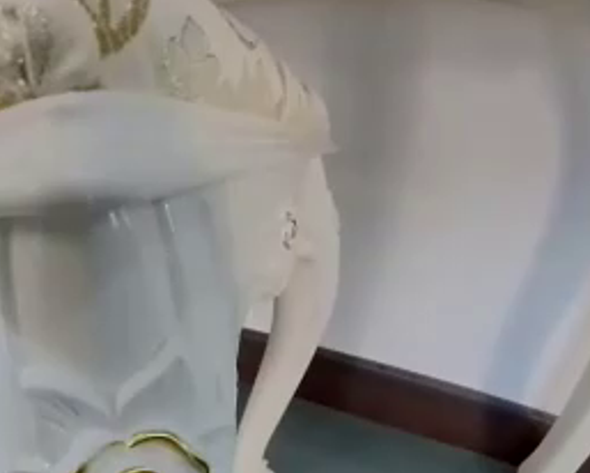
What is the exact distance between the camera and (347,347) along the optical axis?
1.622 feet

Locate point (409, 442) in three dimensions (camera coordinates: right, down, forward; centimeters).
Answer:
(18.5, 27.6, 46.8)

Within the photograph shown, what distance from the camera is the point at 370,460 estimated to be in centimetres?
42.4

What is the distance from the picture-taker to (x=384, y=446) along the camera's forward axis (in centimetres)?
45.3

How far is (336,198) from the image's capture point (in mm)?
461

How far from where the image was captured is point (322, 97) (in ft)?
1.43

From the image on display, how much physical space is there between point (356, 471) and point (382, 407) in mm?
110

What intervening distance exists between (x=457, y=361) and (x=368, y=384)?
125mm

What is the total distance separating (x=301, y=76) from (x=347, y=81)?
5.1 centimetres

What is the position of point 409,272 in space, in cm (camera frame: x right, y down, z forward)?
(14.3, 4.0, 46.0)

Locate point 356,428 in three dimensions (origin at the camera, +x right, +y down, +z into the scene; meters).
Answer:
(0.106, 0.265, 0.476)

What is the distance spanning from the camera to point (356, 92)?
427 millimetres

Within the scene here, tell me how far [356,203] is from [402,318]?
0.516 feet

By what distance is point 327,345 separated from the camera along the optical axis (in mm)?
498

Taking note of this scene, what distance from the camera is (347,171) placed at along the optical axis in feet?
1.48

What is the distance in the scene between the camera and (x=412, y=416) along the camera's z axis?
481 millimetres

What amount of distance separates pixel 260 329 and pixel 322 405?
152 mm

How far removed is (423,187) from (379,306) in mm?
155
